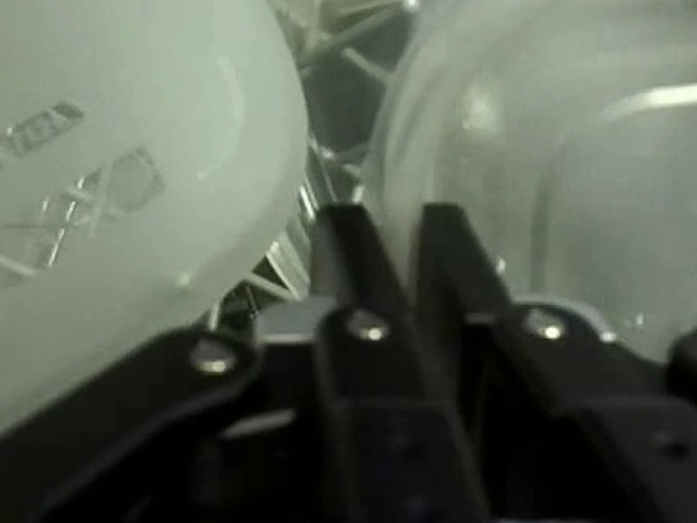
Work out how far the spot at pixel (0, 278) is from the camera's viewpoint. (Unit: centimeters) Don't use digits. Seventeen centimetres
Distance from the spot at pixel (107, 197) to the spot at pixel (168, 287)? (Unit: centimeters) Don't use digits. Two centimetres
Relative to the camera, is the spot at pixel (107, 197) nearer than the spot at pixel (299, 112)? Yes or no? Yes
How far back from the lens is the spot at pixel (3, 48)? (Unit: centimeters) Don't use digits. Eighteen centimetres
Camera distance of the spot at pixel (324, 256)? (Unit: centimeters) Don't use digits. Sixteen centimetres
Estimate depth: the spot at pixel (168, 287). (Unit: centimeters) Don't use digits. Nineteen centimetres
